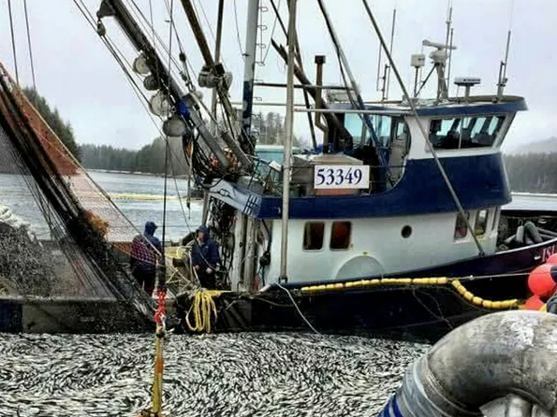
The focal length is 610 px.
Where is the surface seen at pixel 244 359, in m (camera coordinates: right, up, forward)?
(-0.35, -1.55, 6.23)

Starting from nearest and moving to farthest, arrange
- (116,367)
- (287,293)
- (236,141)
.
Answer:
1. (116,367)
2. (287,293)
3. (236,141)

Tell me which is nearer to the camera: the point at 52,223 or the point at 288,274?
the point at 52,223

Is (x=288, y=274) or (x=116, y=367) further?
(x=288, y=274)

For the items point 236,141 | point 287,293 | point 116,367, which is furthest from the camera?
point 236,141

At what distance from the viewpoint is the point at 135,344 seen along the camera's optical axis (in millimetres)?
6134

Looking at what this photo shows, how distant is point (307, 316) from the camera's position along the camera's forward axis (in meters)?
7.63

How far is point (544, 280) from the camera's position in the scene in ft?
16.2

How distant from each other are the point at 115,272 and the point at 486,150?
236 inches

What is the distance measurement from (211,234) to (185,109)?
2963 millimetres

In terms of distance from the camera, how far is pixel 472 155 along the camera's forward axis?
9186 mm

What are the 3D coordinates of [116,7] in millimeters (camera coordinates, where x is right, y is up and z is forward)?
(-1942, 2418, 7195)

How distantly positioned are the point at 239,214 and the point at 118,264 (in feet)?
11.7

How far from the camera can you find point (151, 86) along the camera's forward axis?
25.9 ft

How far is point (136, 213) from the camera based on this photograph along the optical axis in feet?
111

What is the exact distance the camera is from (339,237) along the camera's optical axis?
870cm

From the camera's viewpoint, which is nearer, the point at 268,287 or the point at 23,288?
the point at 23,288

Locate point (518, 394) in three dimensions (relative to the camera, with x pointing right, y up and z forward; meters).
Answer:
(0.83, -0.64, 2.14)

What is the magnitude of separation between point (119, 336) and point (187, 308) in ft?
3.58

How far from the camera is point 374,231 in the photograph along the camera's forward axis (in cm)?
877

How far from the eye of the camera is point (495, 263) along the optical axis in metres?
9.15

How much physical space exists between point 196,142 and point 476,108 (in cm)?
414

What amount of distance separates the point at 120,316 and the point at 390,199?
408 centimetres
